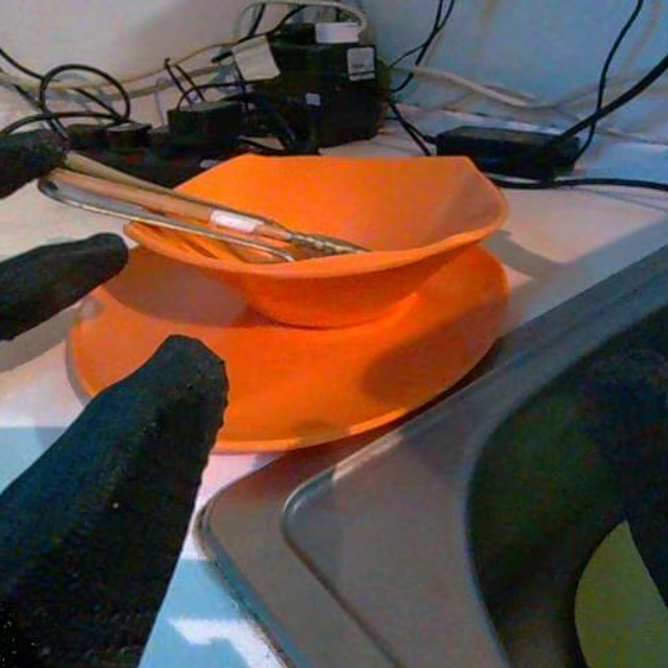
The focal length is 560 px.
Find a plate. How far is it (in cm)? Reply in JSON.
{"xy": [305, 386], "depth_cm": 24.8}
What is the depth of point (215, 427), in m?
0.094
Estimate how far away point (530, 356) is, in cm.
27.2
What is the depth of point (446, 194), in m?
0.336
